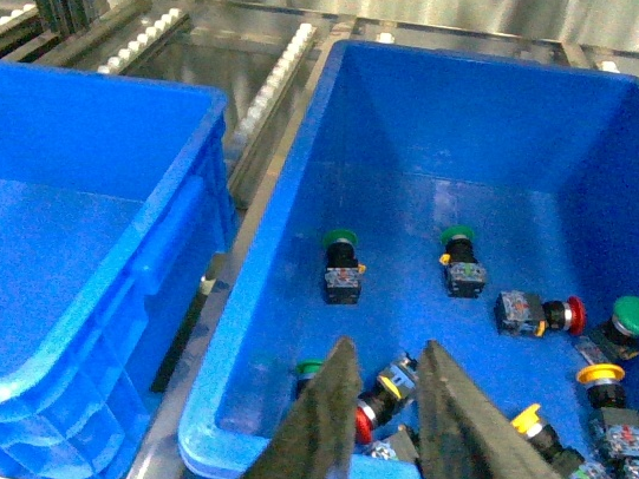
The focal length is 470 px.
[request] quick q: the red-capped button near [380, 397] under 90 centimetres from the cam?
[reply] yes
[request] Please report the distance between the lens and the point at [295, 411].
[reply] 7.4 centimetres
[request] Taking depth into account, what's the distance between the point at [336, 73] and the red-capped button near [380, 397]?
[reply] 33.4 centimetres
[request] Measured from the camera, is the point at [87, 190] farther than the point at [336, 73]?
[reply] yes
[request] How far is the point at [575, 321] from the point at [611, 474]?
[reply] 14.2 centimetres
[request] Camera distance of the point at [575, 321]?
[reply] 43.8 centimetres
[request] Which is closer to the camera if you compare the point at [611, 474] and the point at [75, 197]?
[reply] the point at [611, 474]
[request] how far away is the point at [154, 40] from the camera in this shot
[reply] 92.2 centimetres
